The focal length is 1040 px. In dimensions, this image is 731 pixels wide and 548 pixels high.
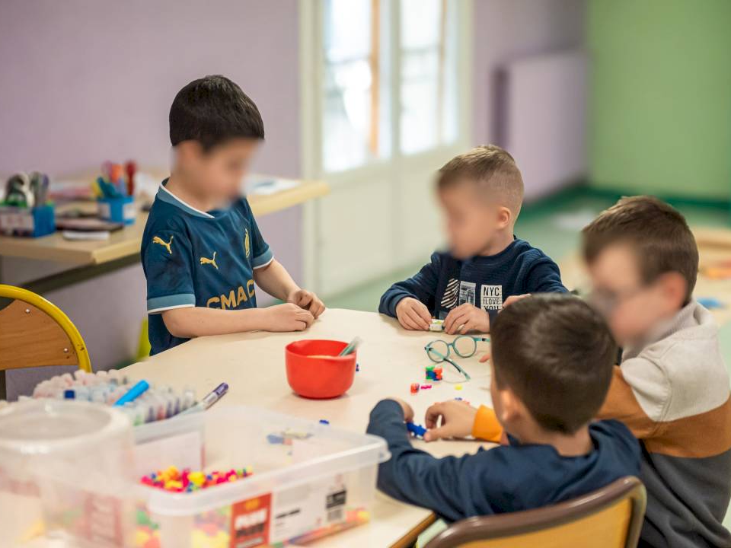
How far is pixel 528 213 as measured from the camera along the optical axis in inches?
227

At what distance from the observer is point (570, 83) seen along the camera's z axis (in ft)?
19.9

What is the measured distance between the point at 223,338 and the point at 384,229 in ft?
9.37

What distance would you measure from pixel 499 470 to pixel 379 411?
0.76ft

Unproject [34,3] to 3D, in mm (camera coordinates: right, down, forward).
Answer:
(-950, -777, 2987)

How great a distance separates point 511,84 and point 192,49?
2363 mm

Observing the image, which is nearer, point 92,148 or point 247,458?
point 247,458

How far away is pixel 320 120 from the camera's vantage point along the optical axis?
165 inches

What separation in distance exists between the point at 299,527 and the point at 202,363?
585 millimetres

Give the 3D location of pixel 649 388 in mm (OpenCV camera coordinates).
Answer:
(394, 159, 1443)

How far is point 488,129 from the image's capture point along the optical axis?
219 inches

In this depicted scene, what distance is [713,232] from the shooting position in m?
5.24

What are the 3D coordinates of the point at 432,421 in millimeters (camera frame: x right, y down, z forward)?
(93, 205, 1447)

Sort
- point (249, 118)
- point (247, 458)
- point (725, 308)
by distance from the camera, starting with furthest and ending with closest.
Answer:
point (725, 308), point (249, 118), point (247, 458)

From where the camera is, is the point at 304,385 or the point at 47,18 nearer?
the point at 304,385

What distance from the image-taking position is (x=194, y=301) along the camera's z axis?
1.82 meters

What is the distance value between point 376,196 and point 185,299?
9.17 feet

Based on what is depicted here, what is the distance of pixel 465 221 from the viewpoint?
6.01ft

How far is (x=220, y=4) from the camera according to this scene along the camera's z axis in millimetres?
3654

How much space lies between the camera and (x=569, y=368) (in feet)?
3.95

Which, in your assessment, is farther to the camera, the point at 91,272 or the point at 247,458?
the point at 91,272

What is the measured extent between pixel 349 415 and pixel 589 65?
5.17 m

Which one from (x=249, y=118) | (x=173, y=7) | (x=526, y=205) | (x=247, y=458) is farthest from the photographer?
(x=526, y=205)
